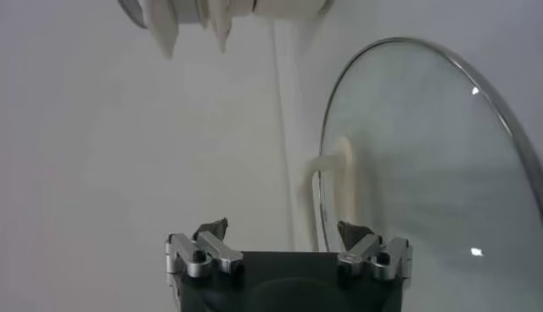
- estimated depth of the surface at 187,212: 55.0 centimetres
- straight-line distance the surface at 260,41 to the surface at 425,91: 48.0 centimetres
- camera depth of the surface at 139,214: 52.8 centimetres
- nearer item, the surface at 373,105 vs the surface at 260,41: The surface at 373,105
- distance the surface at 187,212 to the surface at 265,238: 16.7 centimetres
